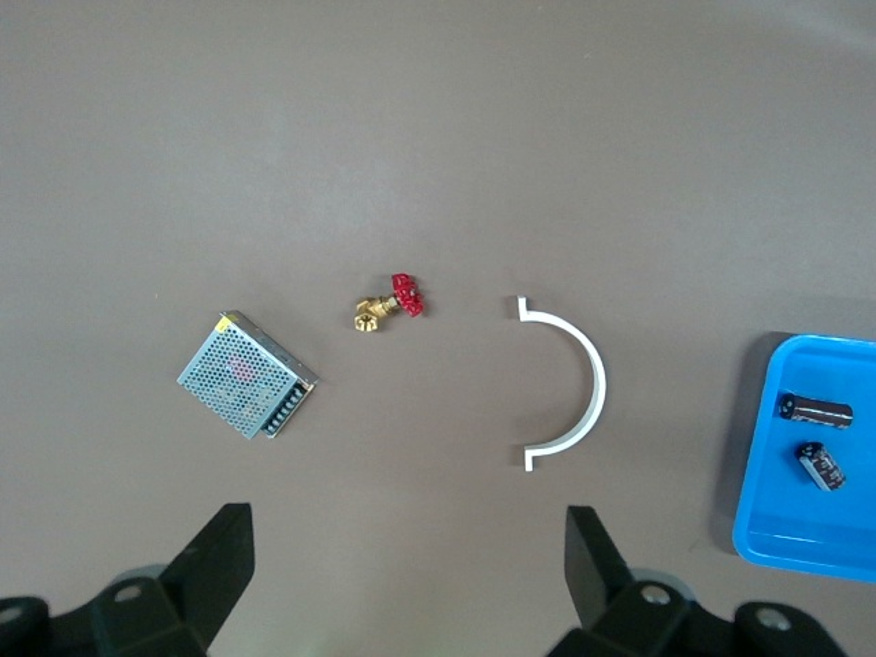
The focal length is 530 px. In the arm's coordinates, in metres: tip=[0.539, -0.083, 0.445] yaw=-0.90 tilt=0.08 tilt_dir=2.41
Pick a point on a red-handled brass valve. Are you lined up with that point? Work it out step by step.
Red-handled brass valve: at (372, 308)
Going straight down, the gripper lands at: (464, 348)
Error right in the picture ~ -0.099 m
Error up in the picture ~ 0.049 m
Picture right, in the arm's axes = (cos(yaw), sin(yaw)) = (cos(-0.90), sin(-0.90)) = (0.622, -0.783)
Picture up, in the arm's axes = (-sin(yaw), cos(yaw)) = (0.783, 0.622)
Move = error right * picture right + error up * picture up = -0.099 * (0.622, -0.783) + 0.049 * (0.783, 0.622) = (-0.023, 0.108) m
Goal = tip + move = (0.539, -0.083) + (-0.023, 0.108) = (0.516, 0.025) m
Distance to move = sqrt((-0.023)**2 + 0.108**2) = 0.110 m
Lined up (within 0.02 m)? 0.110 >= 0.02, so no
